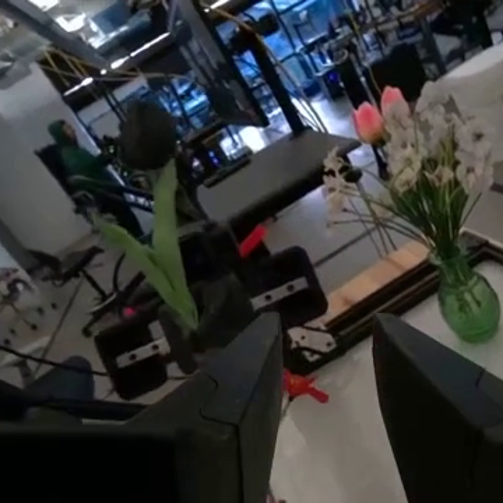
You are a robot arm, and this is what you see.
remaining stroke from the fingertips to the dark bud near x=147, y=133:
8.7 inches
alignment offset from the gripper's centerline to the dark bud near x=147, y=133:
4.2 inches left, 0.9 inches up
